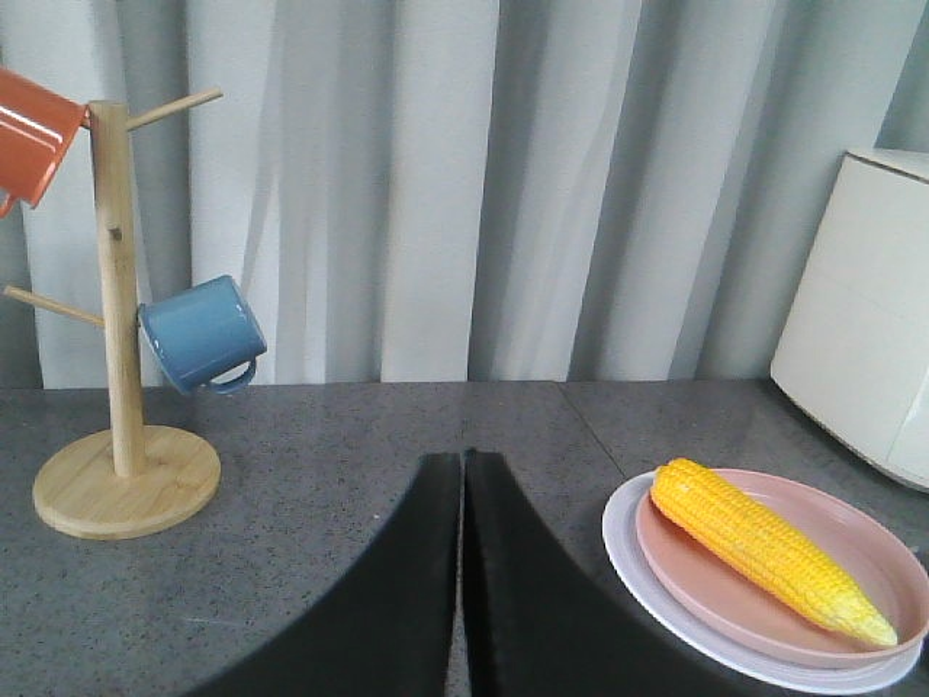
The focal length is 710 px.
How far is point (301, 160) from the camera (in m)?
0.628
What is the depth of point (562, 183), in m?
0.700
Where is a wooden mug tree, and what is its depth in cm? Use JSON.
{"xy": [121, 437], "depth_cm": 53.7}
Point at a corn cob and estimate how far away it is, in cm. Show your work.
Position in the image: (765, 549)
Edges: (756, 584), (797, 529)
Apparent size = sqrt((797 - 756)^2 + (584 - 529)^2) = 69 px
Real size: about 4.8 cm
Depth = focal length * real size / apparent size = 710 * 4.8 / 69 = 49.4 cm
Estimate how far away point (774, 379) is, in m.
0.883
